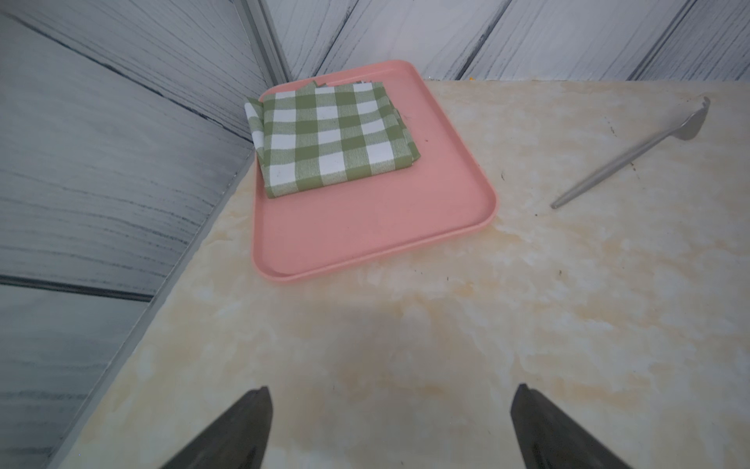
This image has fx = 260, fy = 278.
- Tool tip moves 9 cm along its heading. Still short of the pink tray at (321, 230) afterwards? (yes/no)
= yes
- Does the end effector need a leftward or rightward shift to align with the pink tray?
= left
